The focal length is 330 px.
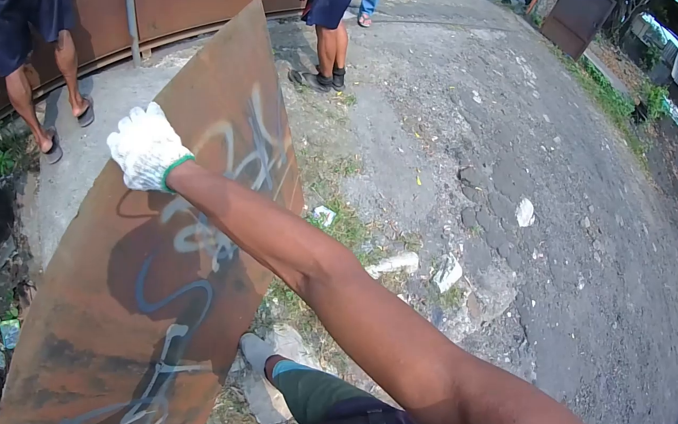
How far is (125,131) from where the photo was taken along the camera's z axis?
37.4 centimetres

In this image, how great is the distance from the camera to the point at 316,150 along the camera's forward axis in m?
1.684

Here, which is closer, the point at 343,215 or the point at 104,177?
the point at 104,177

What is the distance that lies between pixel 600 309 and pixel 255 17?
2699 mm

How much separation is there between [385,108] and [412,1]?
2.210 m

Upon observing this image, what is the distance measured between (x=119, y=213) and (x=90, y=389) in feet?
1.117

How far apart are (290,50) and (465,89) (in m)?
1.483

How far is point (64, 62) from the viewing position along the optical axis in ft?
2.852

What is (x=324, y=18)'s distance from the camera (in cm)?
145.2

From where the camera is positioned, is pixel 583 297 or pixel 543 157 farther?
pixel 543 157

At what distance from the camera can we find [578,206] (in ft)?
7.270

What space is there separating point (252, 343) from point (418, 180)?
4.141 feet

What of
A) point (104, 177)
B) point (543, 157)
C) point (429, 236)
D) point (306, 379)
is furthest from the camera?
point (543, 157)

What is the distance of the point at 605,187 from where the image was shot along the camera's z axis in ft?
8.280

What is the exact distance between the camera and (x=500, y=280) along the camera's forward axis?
1695mm

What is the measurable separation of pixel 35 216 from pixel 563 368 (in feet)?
9.764

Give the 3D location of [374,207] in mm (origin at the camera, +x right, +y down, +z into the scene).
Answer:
(183, -22, 1664)

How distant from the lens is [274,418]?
103.8cm

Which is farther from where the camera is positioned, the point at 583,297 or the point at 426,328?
the point at 583,297

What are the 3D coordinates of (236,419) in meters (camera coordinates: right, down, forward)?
(-0.392, 0.795, 1.023)

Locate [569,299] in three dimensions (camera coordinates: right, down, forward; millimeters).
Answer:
(1577, 585, 1766)

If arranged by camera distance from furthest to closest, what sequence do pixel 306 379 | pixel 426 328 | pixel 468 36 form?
pixel 468 36 → pixel 306 379 → pixel 426 328

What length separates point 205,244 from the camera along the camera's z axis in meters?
0.733
